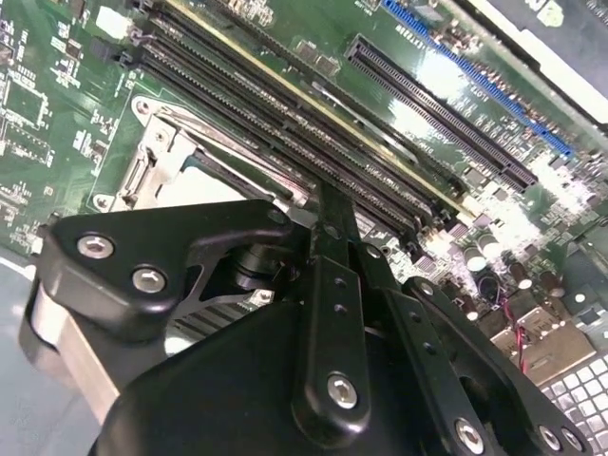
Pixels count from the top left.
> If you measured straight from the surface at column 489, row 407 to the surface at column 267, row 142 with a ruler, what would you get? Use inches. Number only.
4.7
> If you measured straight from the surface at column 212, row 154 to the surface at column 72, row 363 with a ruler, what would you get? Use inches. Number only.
4.2
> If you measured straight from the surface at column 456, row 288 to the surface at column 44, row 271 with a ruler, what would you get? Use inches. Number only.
6.8
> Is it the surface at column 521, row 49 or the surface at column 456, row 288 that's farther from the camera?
surface at column 456, row 288
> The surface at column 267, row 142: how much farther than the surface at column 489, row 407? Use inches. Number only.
2.6
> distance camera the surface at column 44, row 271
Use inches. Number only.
2.7
